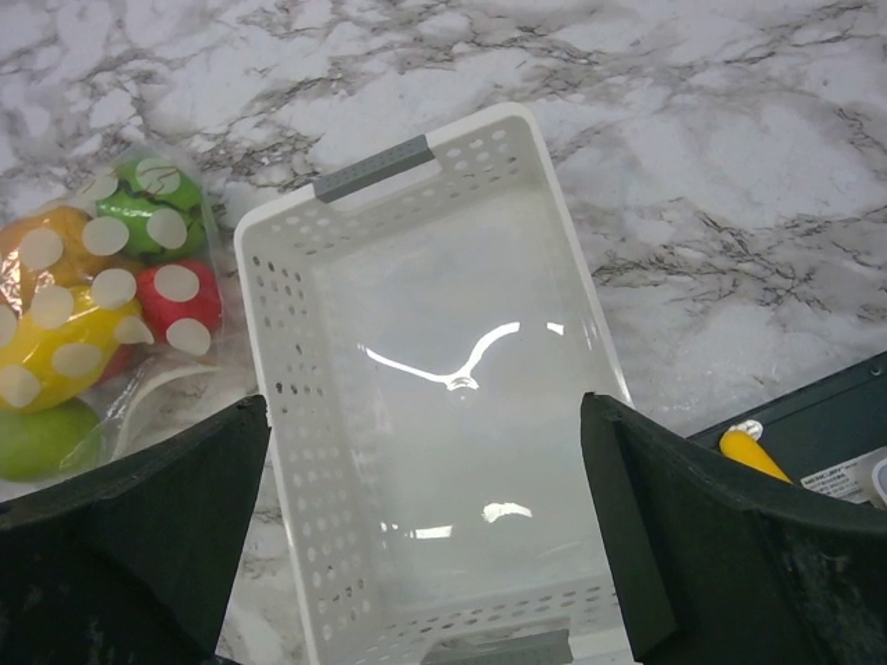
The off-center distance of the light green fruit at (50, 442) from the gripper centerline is 28.5 cm to the left.
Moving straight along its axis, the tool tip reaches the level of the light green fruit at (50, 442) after 11.5 cm.
